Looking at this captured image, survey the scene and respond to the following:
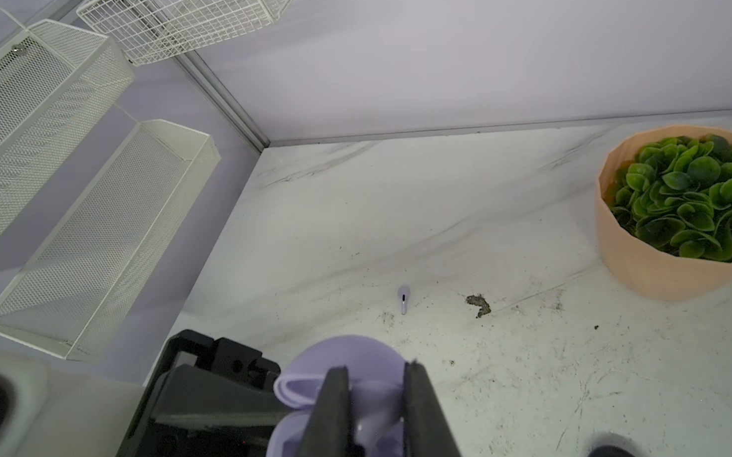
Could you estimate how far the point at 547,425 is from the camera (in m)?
0.35

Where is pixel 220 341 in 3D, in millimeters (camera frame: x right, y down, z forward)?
(-76, 54, 185)

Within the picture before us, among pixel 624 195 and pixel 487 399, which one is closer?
pixel 624 195

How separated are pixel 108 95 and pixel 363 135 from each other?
0.41 meters

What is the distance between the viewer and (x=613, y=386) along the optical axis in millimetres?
346

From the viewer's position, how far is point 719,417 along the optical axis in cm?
30.7

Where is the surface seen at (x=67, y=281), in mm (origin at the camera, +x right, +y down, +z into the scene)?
(-436, 70, 510)

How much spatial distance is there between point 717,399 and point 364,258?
40.2 cm

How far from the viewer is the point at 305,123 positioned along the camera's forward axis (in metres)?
0.73

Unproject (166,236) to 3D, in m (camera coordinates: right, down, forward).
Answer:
(-0.299, 0.009, 0.516)

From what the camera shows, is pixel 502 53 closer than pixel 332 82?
Yes

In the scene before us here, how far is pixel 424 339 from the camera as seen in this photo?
44.2cm

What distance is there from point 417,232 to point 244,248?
34.3cm

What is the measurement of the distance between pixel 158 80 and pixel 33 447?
2.151ft

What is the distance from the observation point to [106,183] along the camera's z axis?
536mm

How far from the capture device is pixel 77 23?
1.596 ft

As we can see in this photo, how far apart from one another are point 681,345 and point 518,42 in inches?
14.65

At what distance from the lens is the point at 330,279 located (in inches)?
21.38

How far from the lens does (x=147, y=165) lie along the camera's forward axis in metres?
0.58

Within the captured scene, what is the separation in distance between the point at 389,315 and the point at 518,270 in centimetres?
17.8

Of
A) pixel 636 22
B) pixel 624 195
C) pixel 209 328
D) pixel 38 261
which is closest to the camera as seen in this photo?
pixel 624 195

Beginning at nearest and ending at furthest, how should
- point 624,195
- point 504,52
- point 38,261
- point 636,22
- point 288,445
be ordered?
point 288,445 → point 624,195 → point 636,22 → point 504,52 → point 38,261

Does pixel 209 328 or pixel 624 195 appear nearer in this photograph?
pixel 624 195
